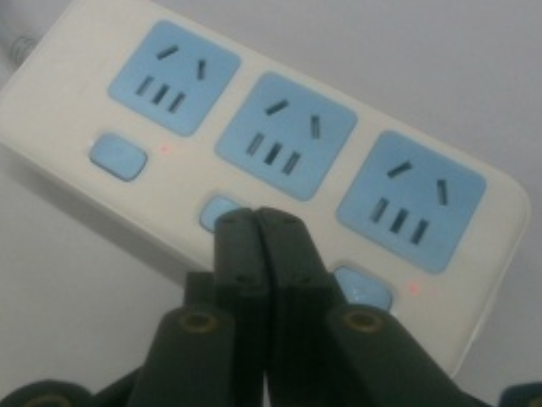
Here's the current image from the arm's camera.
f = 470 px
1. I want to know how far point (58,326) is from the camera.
15.4 centimetres
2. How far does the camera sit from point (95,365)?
15.1 centimetres
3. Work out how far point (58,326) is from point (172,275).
4.3 centimetres
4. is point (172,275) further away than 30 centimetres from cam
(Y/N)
N
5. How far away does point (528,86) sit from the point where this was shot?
18.7 centimetres
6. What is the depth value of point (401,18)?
19.4 centimetres
